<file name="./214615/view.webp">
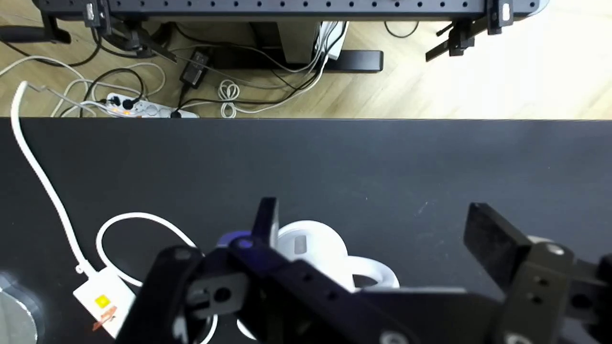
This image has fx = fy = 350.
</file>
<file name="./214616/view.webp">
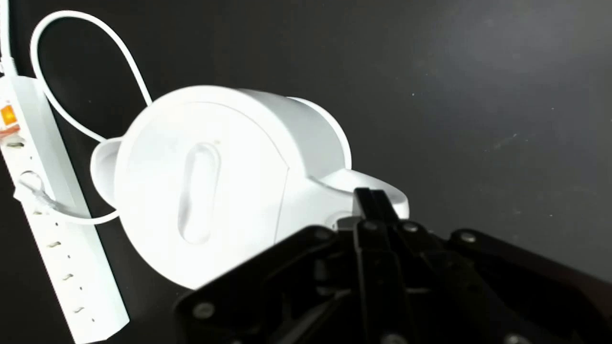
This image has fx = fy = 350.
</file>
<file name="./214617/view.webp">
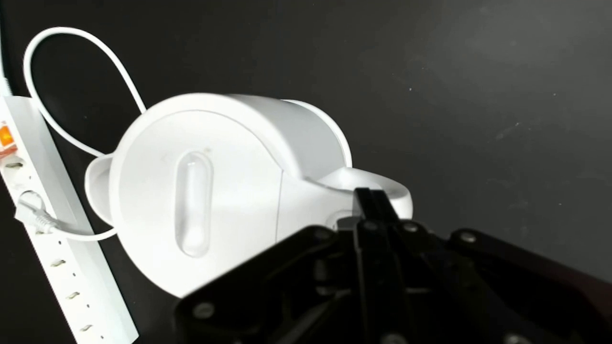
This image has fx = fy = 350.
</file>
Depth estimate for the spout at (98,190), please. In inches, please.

Around 8.5 inches

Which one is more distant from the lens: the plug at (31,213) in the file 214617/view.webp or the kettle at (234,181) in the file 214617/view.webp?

The plug

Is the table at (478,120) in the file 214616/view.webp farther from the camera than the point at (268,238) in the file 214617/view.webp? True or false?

True

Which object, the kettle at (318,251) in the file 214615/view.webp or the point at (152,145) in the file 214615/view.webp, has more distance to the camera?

The point at (152,145) in the file 214615/view.webp

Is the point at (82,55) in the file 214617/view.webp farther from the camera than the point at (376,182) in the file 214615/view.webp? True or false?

False

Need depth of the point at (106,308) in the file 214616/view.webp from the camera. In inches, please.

Around 17.2 inches

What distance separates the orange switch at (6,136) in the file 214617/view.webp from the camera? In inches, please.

Around 15.8 inches

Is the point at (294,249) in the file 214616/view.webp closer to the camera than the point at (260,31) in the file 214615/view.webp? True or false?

True

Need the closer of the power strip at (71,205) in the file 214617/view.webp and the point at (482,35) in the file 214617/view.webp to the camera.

The point at (482,35) in the file 214617/view.webp

